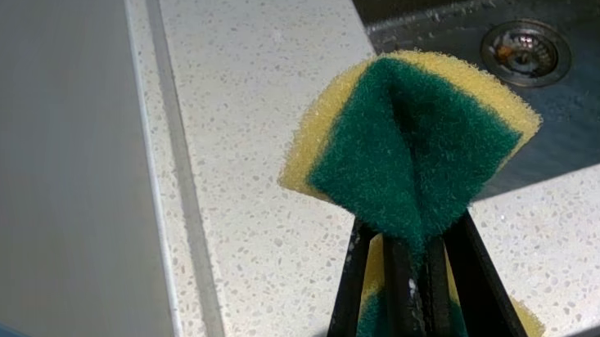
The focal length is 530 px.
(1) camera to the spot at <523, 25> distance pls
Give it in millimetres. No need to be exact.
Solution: 708 mm.
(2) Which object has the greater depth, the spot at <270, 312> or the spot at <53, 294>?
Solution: The spot at <270, 312>.
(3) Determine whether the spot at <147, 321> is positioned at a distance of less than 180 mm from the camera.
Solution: No.
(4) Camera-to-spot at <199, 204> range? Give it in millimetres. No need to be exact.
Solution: 348 mm.
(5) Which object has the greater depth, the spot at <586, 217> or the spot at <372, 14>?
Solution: The spot at <372, 14>.
